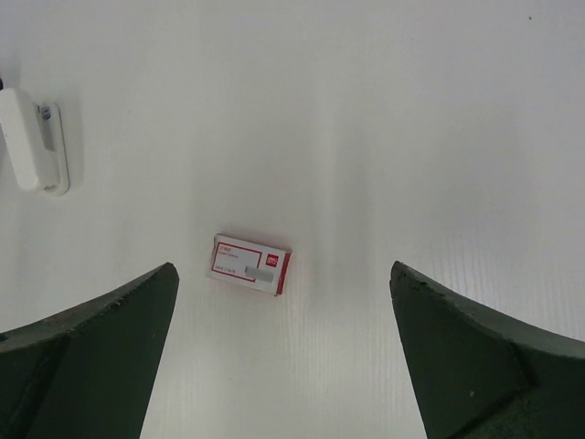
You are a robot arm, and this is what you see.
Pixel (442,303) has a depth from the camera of 10.1 centimeters.
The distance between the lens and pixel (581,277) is 26.3 centimeters.
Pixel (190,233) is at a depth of 33.8 centimeters.
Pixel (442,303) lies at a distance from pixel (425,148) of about 22.7 centimeters.
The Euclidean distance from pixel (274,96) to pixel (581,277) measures 29.1 centimeters.
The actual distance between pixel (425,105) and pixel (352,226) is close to 12.1 centimeters.
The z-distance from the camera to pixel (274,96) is 33.7 centimeters.
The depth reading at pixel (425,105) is 30.4 centimeters.
